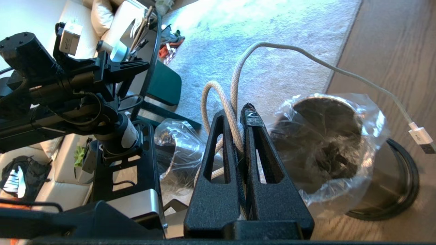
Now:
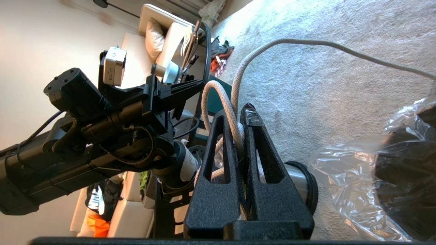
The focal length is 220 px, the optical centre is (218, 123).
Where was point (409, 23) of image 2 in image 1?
[315, 43]
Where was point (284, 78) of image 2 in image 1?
[225, 73]
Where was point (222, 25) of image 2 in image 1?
[175, 14]
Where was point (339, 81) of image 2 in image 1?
[266, 81]
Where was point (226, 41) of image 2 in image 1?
[178, 31]
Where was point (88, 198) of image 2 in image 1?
[4, 180]
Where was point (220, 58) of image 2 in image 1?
[171, 46]
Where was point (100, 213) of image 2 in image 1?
[19, 196]
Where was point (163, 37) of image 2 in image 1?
[112, 14]
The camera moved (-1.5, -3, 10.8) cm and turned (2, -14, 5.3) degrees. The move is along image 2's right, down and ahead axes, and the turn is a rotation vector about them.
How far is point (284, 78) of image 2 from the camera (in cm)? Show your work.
In image 1: (225, 73)
Lens distortion: small
Without the rotation = (225, 73) rotated by (-2, 14, -5.3) degrees = (275, 76)
Parallax in x = 275 - 284 = -9 px, too small to triangulate
Depth by eye ≈ 104.5 cm
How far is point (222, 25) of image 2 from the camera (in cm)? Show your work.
In image 1: (175, 14)
Lens distortion: small
Without the rotation = (175, 14) rotated by (-2, 14, -5.3) degrees = (220, 28)
Parallax in y = 28 - 25 = 3 px, too small to triangulate
Depth by eye ≈ 205.2 cm
